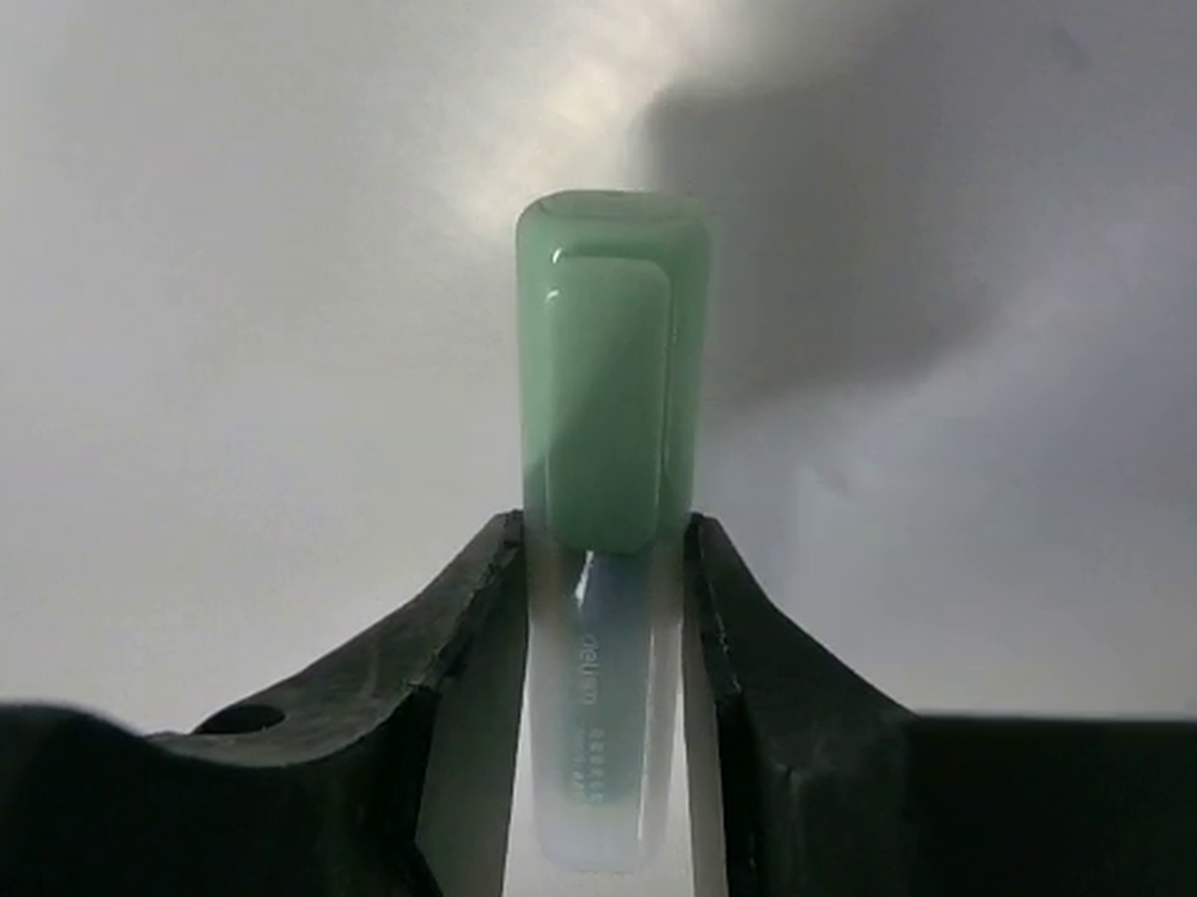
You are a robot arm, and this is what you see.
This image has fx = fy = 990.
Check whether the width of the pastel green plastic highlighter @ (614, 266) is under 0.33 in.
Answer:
no
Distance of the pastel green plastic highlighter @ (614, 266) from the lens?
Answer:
11.4 cm
